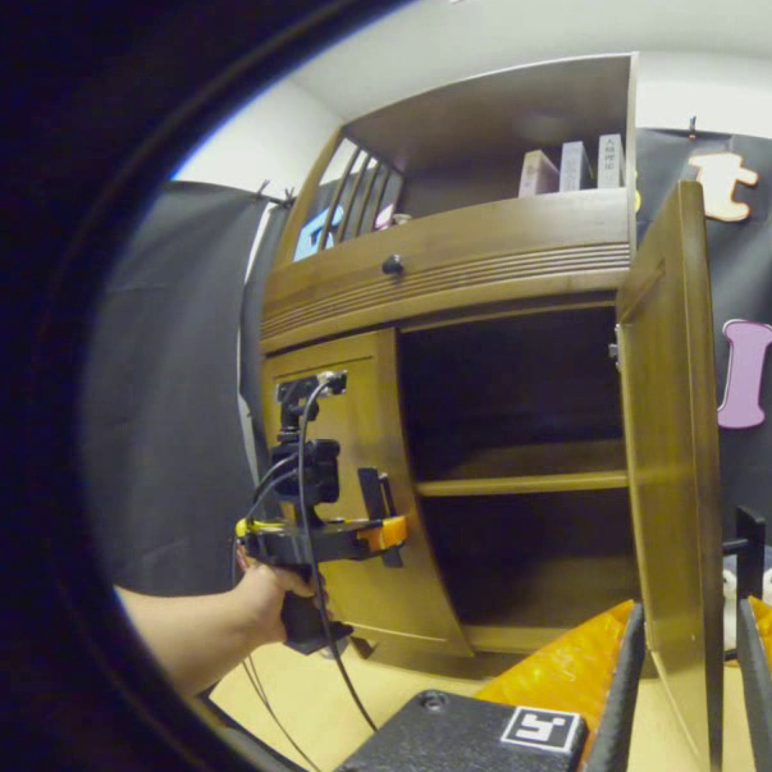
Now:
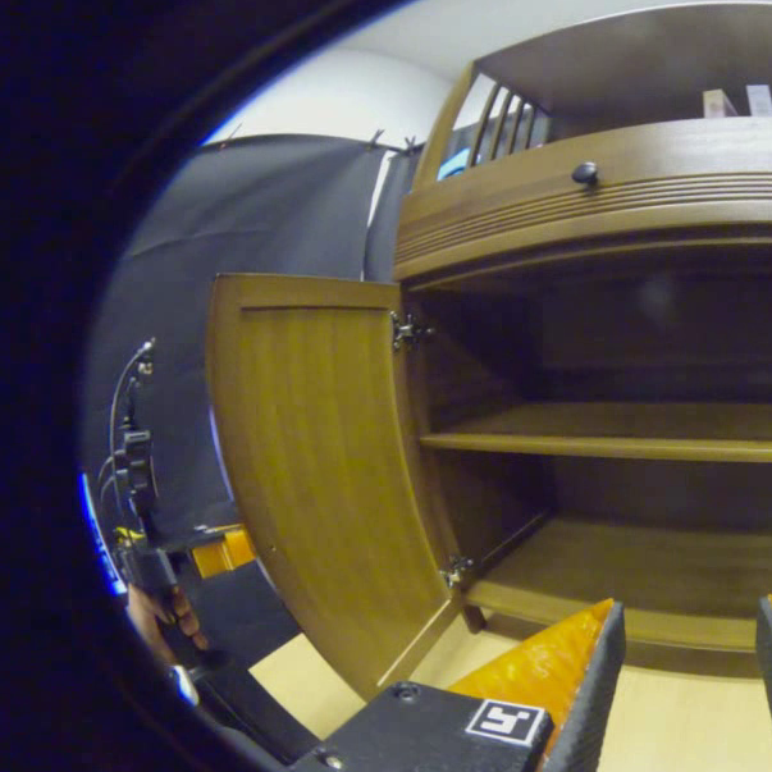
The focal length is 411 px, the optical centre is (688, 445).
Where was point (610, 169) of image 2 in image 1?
[413, 258]
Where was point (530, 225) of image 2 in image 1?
[357, 309]
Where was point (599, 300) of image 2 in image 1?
[429, 356]
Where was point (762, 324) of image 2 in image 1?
[562, 369]
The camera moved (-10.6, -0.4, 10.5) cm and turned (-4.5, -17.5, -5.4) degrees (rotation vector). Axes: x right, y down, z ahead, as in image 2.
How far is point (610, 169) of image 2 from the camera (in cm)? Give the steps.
In image 1: (413, 258)
Lens distortion: too large to triangulate
Estimated depth ~ 30.7 cm
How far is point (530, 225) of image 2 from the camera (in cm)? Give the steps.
In image 1: (357, 309)
Lens distortion: too large to triangulate
Estimated depth ~ 33.1 cm
